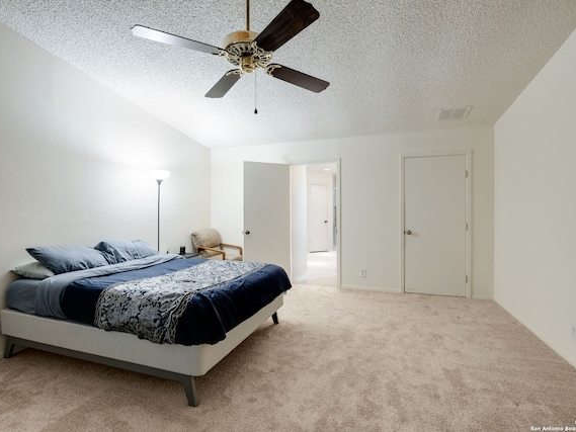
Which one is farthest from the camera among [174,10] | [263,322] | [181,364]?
[263,322]

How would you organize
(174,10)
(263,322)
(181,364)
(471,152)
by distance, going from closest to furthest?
(181,364), (174,10), (263,322), (471,152)

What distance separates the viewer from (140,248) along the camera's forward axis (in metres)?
3.37

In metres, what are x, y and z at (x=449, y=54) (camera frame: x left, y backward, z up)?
(-1.43, -2.46, 1.43)

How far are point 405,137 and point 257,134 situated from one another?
219cm

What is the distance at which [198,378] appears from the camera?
2.05 metres

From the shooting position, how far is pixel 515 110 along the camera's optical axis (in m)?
3.07

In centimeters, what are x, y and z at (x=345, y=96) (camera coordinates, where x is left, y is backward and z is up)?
(-67, -326, 139)

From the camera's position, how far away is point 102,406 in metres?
1.77

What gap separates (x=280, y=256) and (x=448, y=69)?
323cm

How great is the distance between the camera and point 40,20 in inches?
94.8

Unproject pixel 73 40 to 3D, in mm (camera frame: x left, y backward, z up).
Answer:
(1959, -2620, 1602)

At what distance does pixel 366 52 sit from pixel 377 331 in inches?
104

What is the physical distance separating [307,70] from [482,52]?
5.05ft

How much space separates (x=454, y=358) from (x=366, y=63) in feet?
8.85

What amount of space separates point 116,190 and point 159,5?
2162 mm

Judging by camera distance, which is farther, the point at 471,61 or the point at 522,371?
the point at 471,61

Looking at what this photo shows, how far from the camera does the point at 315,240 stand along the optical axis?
8.10 m

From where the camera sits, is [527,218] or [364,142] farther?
[364,142]

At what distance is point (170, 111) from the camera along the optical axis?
386 cm

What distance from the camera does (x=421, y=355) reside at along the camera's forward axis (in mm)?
2304

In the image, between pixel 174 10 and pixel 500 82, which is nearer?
pixel 174 10

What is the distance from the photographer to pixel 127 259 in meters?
3.13
